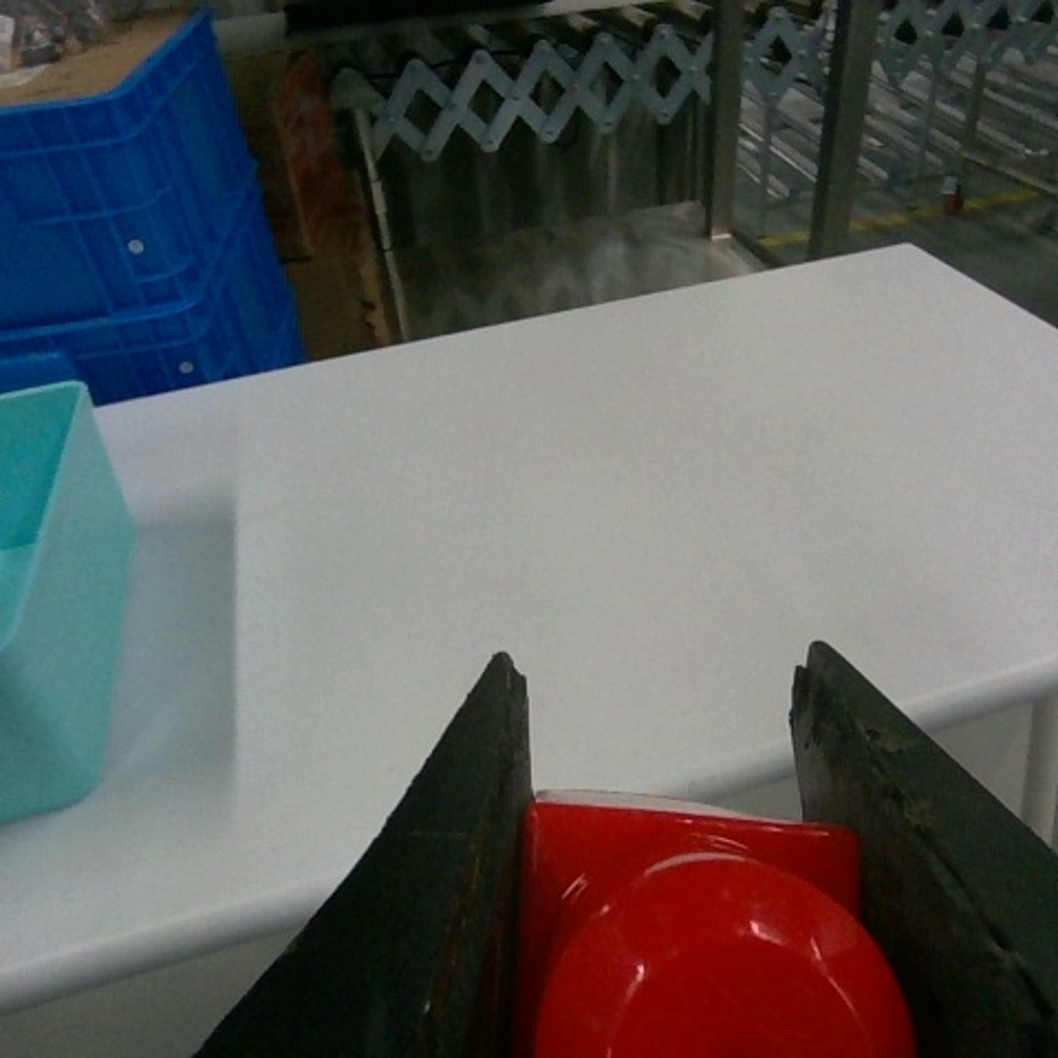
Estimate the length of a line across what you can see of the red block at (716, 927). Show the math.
Actual size ≈ 2.9 cm
Endpoints: (521, 927), (862, 927)
Size in the image = 862 - 521 = 341 px
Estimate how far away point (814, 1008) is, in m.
0.063
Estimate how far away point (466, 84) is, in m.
1.456
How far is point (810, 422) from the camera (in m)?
0.620
